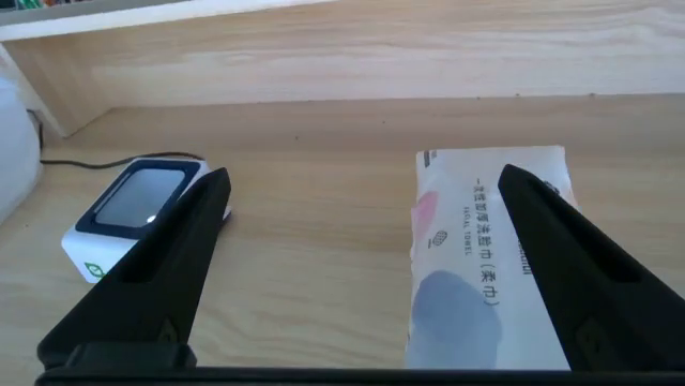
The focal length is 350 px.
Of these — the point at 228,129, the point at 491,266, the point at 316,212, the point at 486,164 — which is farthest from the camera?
the point at 228,129

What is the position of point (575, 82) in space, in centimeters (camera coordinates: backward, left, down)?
(-45.2, -30.6, -14.6)

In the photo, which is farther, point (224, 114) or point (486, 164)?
point (224, 114)

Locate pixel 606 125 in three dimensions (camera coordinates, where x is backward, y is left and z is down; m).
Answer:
(-0.398, -0.305, -0.078)

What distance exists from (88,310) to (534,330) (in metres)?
0.14

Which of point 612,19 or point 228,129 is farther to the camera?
point 228,129

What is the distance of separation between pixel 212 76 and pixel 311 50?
7.06 inches

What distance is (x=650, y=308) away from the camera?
6.8 centimetres

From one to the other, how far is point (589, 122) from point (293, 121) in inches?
15.00

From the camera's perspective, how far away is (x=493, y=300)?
0.475 feet

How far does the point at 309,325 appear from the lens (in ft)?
0.83

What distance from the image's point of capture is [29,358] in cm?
25.0

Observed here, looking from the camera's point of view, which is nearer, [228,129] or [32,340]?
[32,340]

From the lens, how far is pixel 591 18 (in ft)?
1.35

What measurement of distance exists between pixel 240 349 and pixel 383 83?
399 millimetres

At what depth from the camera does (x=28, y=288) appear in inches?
11.94

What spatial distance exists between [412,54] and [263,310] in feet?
1.25

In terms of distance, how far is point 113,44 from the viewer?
0.58 metres

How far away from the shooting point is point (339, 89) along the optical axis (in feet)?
1.73

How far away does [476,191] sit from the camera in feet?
0.65

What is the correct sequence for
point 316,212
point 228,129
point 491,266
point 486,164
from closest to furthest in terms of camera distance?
point 491,266
point 486,164
point 316,212
point 228,129

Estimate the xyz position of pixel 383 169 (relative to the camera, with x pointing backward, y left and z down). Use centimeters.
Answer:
(-39.4, -4.8, -2.6)

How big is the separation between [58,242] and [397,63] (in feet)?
1.49
